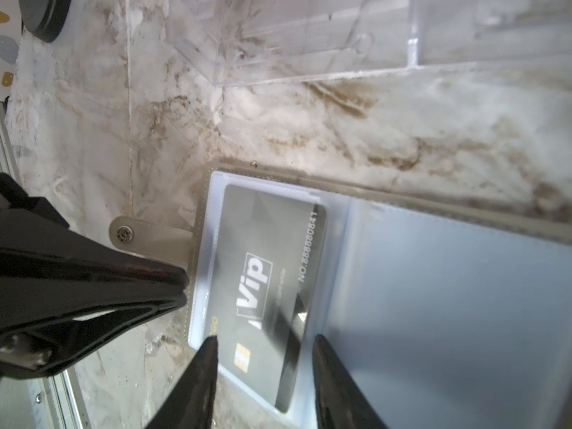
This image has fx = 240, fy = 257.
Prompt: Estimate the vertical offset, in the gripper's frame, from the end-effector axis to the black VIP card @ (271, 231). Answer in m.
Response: up: 0.031 metres

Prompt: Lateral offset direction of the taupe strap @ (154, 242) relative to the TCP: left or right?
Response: left

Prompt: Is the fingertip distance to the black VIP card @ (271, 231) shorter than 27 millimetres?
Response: no

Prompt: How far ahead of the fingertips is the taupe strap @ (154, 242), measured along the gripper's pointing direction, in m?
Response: 0.055 metres

